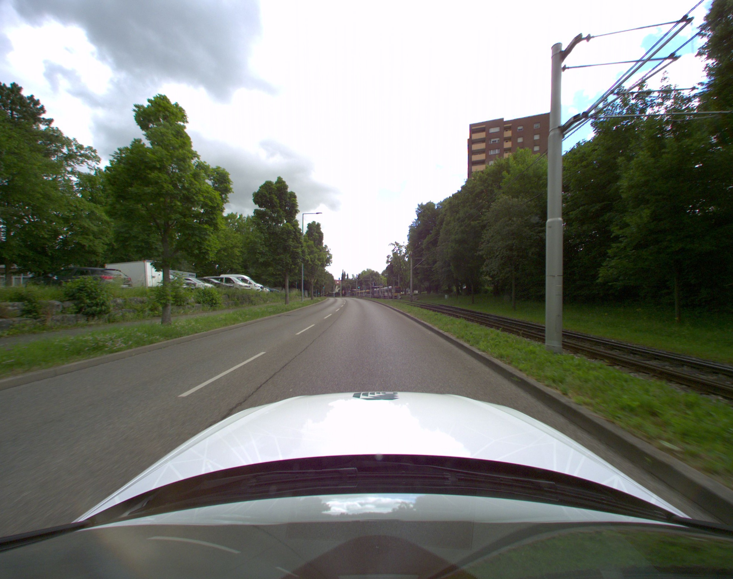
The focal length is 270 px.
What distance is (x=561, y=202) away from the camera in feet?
20.8

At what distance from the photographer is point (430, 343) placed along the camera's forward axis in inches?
298

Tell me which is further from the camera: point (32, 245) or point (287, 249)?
point (32, 245)

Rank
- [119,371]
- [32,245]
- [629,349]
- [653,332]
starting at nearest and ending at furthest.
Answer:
[119,371], [629,349], [653,332], [32,245]

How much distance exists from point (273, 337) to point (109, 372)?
4.35 m

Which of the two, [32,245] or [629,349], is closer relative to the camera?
[629,349]

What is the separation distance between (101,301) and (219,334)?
535 cm

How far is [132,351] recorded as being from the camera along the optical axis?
6900 mm

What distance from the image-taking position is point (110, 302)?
11732mm

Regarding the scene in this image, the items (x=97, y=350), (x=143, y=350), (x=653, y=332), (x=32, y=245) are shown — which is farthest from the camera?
(x=32, y=245)

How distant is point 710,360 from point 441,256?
35.4m

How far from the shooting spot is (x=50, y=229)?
917 inches

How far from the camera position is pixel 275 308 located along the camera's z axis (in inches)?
783

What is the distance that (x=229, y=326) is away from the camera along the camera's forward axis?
11565mm

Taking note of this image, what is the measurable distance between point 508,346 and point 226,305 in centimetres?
2034

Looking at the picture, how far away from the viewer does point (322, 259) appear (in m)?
35.2

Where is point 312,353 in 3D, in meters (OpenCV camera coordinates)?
(-1.45, 1.59, 6.70)

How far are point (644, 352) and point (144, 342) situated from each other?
13.8m

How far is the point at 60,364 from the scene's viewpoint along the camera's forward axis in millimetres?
5647

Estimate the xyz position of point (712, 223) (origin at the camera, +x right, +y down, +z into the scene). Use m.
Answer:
(17.00, -3.16, 13.66)

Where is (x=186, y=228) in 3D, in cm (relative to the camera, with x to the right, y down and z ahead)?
(-632, -200, 934)

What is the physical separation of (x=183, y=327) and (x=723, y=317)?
23.1m
